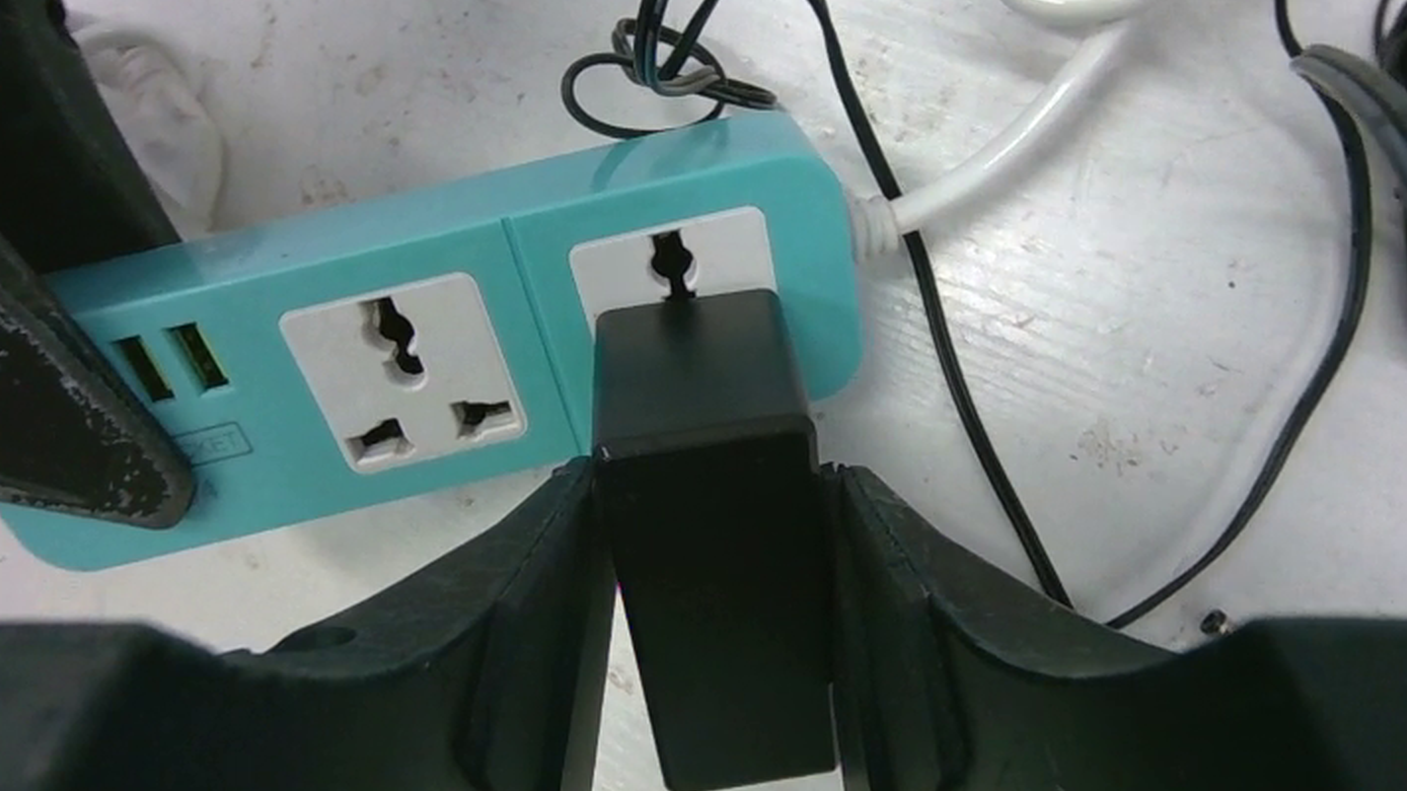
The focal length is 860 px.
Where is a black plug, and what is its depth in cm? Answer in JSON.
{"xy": [705, 555], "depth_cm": 12.2}
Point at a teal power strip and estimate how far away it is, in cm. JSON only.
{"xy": [403, 365], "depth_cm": 15.2}
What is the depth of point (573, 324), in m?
0.15
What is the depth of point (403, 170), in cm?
22.3
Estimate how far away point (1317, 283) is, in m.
0.16
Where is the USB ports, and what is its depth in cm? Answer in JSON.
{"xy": [200, 356], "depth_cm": 14.4}
